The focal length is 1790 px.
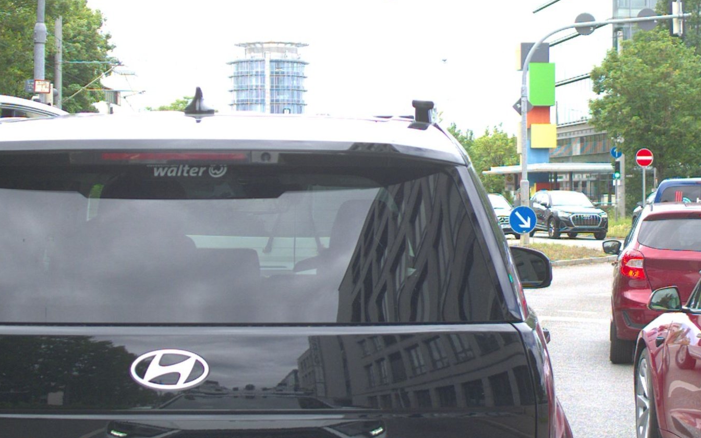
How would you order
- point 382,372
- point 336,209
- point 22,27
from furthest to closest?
point 22,27 → point 336,209 → point 382,372

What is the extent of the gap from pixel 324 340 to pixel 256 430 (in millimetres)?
245

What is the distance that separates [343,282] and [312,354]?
2.00 ft

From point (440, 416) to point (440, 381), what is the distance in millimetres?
78

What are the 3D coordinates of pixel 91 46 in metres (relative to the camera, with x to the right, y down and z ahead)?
(-10.92, -7.22, 75.41)

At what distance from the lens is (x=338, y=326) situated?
393 cm

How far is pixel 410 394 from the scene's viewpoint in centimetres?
376

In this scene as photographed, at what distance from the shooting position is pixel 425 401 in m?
3.75

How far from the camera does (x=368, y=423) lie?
3.76 meters

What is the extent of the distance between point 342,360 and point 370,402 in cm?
10

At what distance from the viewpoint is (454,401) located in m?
3.72

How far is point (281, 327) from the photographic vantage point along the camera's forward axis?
3977mm

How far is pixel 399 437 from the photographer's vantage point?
373 cm

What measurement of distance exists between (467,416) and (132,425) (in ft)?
2.32

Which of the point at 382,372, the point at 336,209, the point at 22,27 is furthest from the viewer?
the point at 22,27

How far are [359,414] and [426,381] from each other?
17cm

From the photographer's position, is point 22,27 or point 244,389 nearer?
point 244,389

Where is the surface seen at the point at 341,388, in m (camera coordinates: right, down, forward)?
(-0.02, 0.35, 3.76)

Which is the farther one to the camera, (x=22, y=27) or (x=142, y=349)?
(x=22, y=27)

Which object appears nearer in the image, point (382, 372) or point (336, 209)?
point (382, 372)

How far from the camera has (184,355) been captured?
147 inches

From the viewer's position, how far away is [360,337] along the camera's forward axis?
12.4 ft

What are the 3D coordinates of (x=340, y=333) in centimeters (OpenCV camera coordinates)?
(-2, 24, 381)
